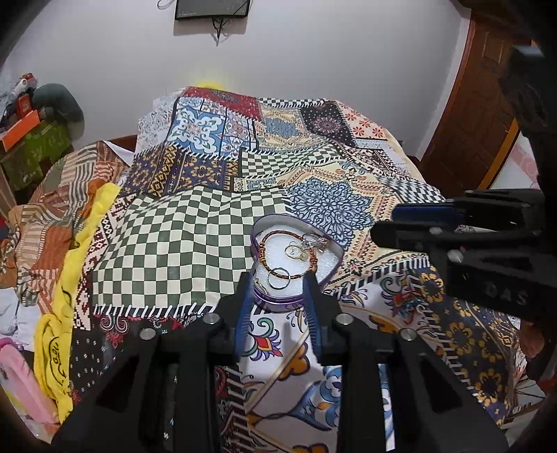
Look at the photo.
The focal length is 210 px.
For this image, determine the depth of the surface at (165, 97). In cm, please.

about 46.1 cm

Could you check which is nearer to the camera, the surface at (159, 195) or the surface at (151, 163)?

the surface at (159, 195)

Report the depth value at the surface at (311, 389). In cm, please.

about 13.7 cm

Find the depth of the surface at (368, 207). In cm, please.

about 28.8 cm

At what distance from the camera does the surface at (134, 188) appear? In cm, please.

about 32.6 cm

what is distance of the surface at (420, 122) to the camera
In cm, please.

about 155.5 cm

What is the Euclidean distance between the surface at (311, 389) and the surface at (420, 122)? In cm, please.

about 224.0 cm

